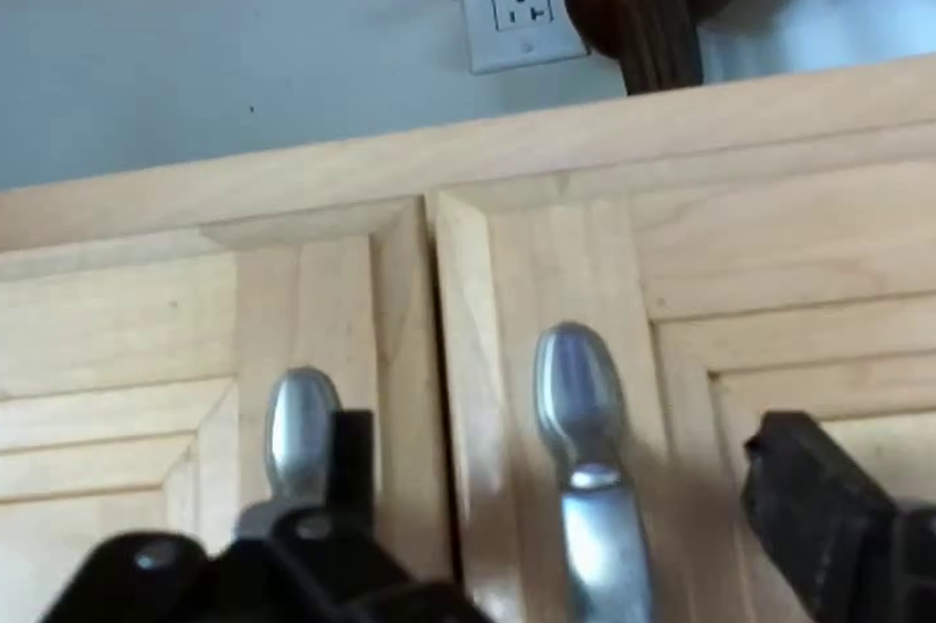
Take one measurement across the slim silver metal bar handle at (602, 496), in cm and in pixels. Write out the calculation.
True size ≈ 1.1 cm
Opposite edges: (560, 504), (633, 492)
Size in the image = √((633 − 560)² + (504 − 492)²) = 74 px
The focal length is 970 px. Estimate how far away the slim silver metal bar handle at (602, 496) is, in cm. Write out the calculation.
Depth = focal length × true size / size in the image = 970 × 1.1 / 74 = 14.4 cm
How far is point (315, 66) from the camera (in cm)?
60.8
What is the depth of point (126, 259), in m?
0.21
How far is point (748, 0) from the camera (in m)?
0.57
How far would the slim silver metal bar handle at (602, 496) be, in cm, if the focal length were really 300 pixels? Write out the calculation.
Depth = focal length × true size / size in the image = 300 × 1.1 / 74 = 4.5 cm
